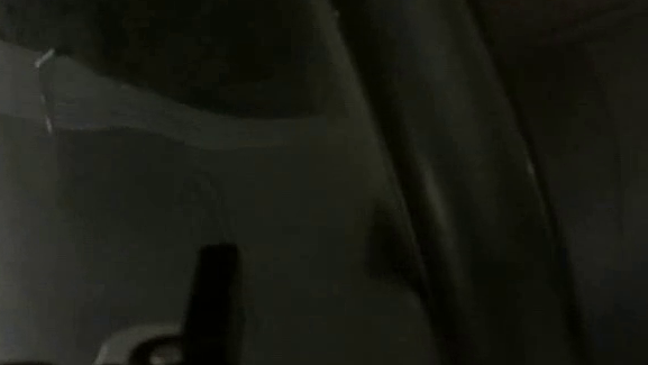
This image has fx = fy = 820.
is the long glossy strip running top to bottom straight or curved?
It's gently curved.
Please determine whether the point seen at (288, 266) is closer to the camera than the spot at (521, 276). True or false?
false
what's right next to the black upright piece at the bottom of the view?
A paler rounded shape with a dark middle is just to its left.
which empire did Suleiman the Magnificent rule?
He ruled the Ottoman Empire.
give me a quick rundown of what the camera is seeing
It's a very dim, blurry close-up with mostly black and grey shapes. A long dark band with a faint sheen runs down the right half, and a lighter grey streak crosses the upper left. Near the bottom left there's a black upright piece and a paler rounded shape, but I can't tell what the objects are.
